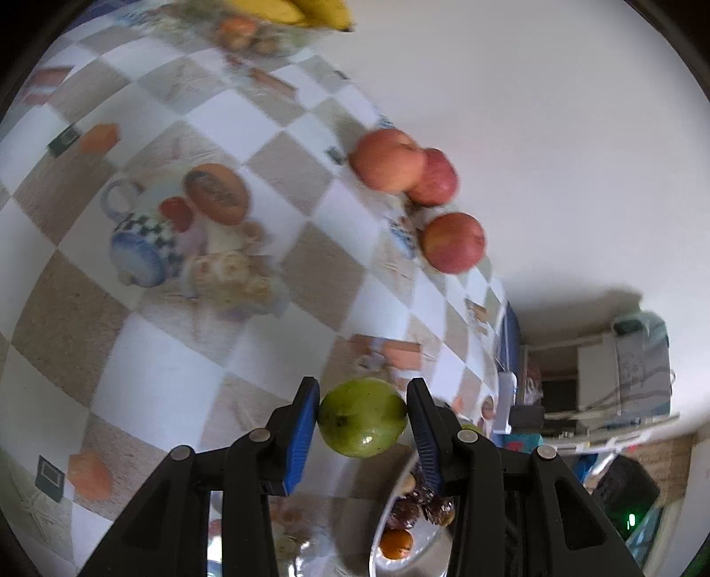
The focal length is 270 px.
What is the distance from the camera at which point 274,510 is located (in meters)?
0.148

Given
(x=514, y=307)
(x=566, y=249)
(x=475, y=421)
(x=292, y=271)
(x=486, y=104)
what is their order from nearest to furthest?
(x=292, y=271)
(x=486, y=104)
(x=475, y=421)
(x=566, y=249)
(x=514, y=307)

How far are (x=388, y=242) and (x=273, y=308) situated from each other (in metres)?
0.143

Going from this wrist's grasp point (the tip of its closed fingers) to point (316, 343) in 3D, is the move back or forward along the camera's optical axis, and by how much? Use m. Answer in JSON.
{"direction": "forward", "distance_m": 0.068}

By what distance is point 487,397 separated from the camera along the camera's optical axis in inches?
15.42

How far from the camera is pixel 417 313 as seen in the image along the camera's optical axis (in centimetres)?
28.3

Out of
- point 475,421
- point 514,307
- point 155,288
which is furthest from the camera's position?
point 514,307

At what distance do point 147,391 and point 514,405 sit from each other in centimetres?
53.0

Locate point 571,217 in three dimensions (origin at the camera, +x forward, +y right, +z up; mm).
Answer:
(351, 373, 167)

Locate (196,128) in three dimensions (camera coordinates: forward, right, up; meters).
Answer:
(0.139, -0.120, 0.135)

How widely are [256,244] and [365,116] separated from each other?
0.833ft

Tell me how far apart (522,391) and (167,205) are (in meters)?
0.777

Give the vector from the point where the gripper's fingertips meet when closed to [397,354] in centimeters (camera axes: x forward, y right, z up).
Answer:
(12.3, 3.6, -0.5)

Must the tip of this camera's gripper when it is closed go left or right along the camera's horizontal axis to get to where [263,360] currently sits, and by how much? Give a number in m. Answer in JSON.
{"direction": "left", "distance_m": 0.062}

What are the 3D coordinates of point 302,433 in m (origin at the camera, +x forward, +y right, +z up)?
(0.086, -0.020, -0.041)

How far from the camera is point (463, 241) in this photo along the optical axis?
29.1cm

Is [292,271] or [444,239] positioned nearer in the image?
[292,271]

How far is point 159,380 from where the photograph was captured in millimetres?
118

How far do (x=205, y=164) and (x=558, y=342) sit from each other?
0.827 meters

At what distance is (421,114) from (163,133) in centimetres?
33.2

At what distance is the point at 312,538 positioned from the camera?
0.161 metres

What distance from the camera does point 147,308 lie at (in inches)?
4.68

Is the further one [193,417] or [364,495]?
[364,495]

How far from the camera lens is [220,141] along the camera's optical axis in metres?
0.153

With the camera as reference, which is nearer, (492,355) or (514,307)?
(492,355)

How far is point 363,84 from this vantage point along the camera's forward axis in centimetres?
28.5

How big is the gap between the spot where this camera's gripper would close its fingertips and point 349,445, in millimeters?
35
